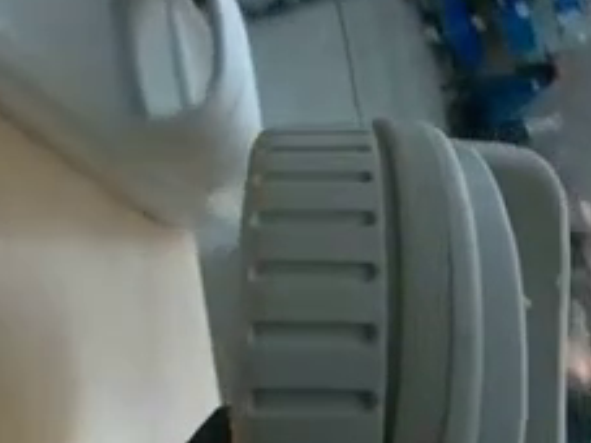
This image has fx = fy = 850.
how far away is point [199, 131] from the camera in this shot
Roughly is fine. That's 28 cm.
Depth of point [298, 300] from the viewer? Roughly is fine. It's about 8 cm away.
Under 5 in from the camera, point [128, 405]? no
